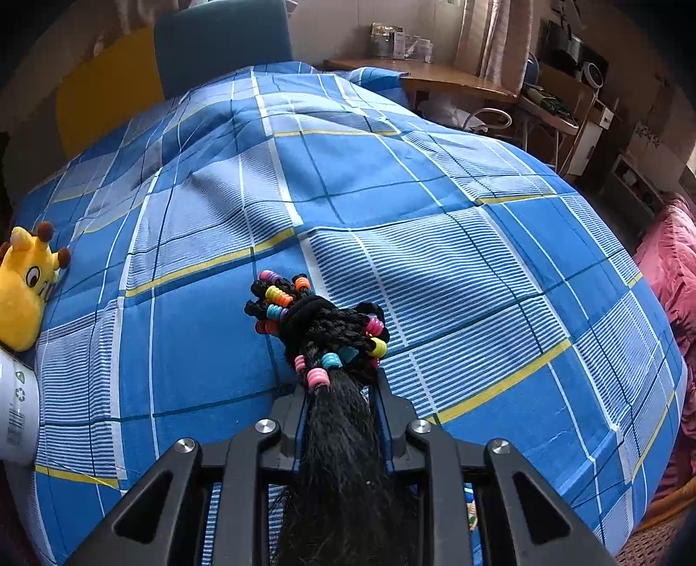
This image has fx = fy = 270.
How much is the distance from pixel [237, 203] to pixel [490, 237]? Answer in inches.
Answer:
~9.1 inches
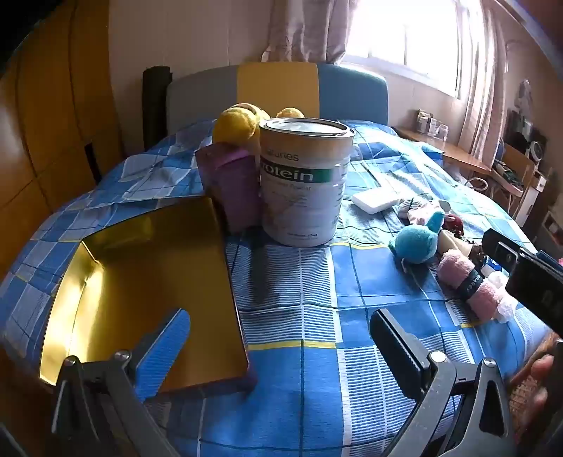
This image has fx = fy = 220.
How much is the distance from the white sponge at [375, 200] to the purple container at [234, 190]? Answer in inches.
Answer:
~10.5 inches
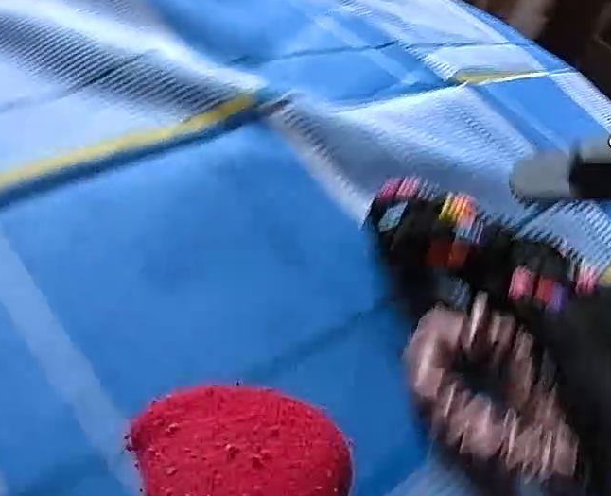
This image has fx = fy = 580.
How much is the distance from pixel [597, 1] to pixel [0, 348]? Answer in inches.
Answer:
~99.8 inches
